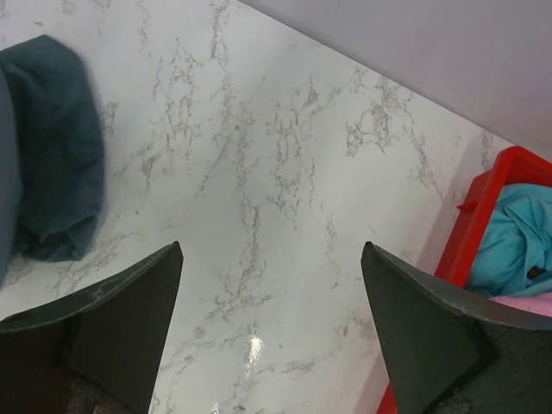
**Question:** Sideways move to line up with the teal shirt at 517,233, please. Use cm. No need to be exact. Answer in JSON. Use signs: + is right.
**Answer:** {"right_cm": 28}

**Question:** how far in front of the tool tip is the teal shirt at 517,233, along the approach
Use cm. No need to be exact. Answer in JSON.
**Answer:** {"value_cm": 15}

